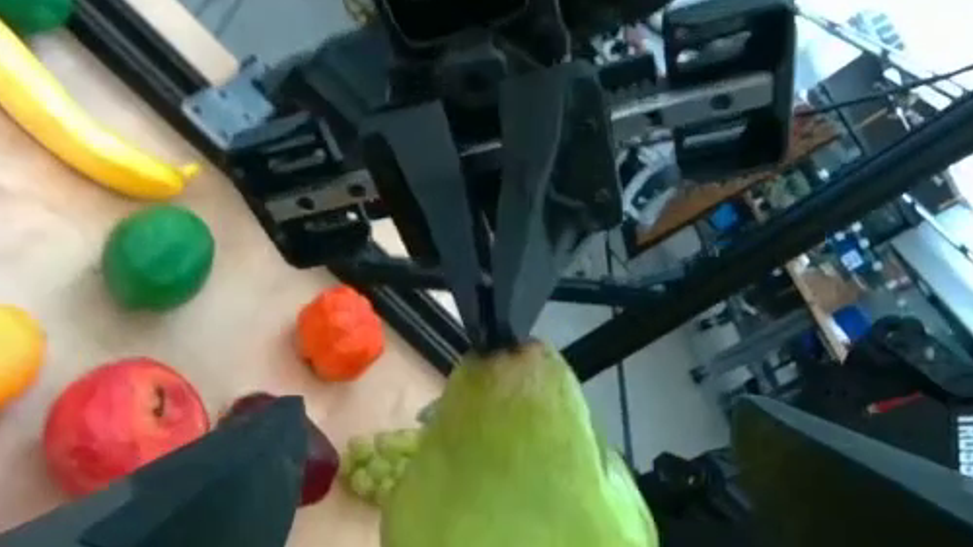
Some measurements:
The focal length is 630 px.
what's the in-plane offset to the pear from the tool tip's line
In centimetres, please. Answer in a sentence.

Move 0.5 cm right and 4.5 cm down.

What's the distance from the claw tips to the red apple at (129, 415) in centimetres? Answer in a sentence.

I estimate 27.2 cm.

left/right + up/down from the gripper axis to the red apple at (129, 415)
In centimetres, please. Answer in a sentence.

You'd move 17.6 cm left and 9.9 cm down.

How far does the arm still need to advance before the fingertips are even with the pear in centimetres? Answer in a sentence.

It's 3.1 cm.

